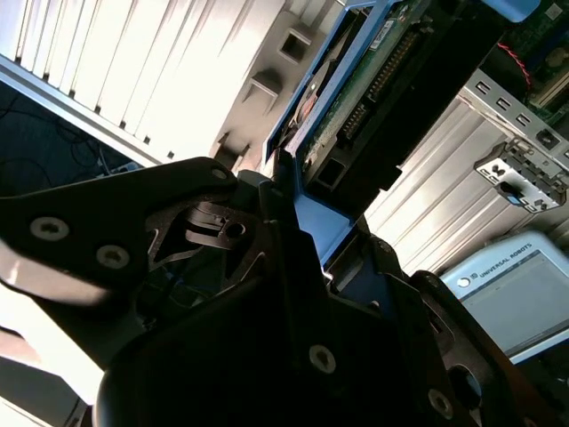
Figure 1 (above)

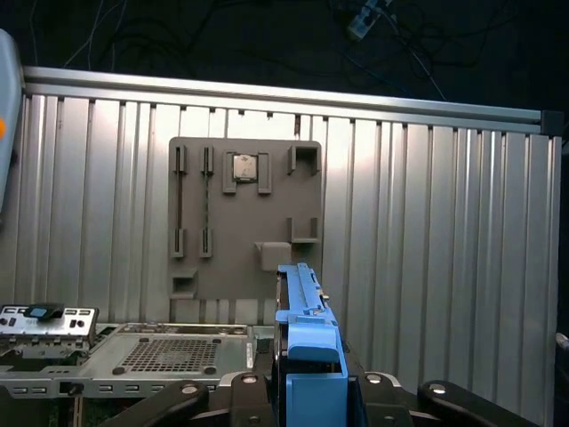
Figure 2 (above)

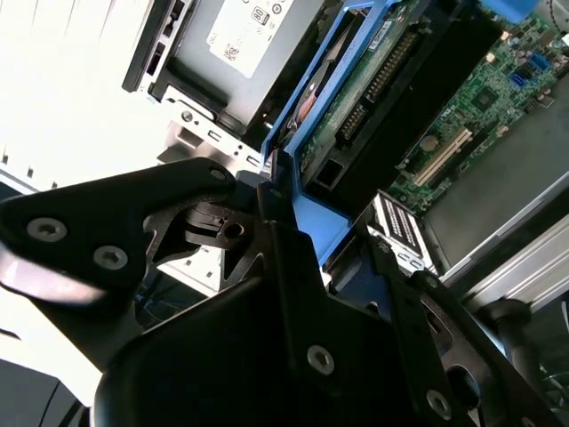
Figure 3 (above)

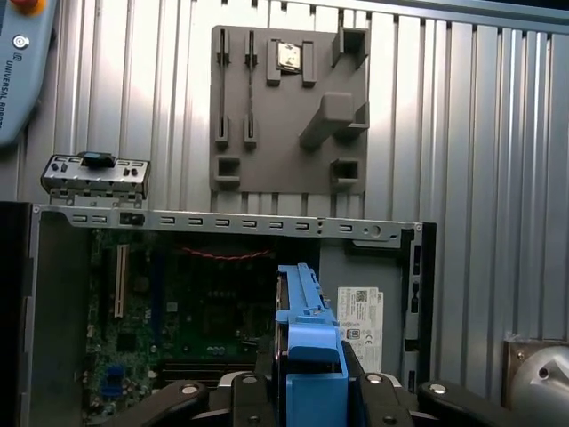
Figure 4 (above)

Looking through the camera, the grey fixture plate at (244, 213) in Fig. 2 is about 47.7 cm away.
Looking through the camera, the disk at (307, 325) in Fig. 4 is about 12.5 cm away.
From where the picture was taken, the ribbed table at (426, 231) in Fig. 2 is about 51.9 cm away.
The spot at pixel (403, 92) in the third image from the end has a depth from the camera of 139.7 cm.
